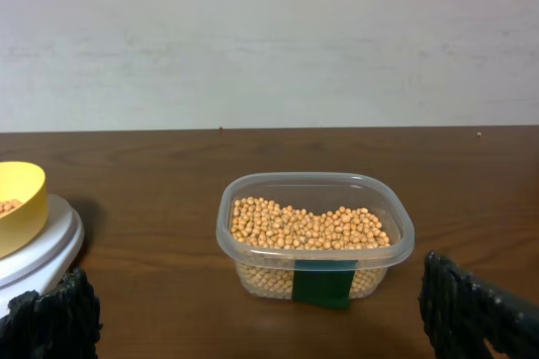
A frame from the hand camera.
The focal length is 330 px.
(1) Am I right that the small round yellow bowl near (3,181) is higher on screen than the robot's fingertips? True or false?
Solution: True
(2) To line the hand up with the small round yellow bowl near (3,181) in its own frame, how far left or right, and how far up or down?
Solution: Left 25.8 cm / down 7.1 cm
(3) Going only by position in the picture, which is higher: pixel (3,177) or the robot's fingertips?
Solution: Pixel (3,177)
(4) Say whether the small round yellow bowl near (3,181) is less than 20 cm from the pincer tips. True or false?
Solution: False
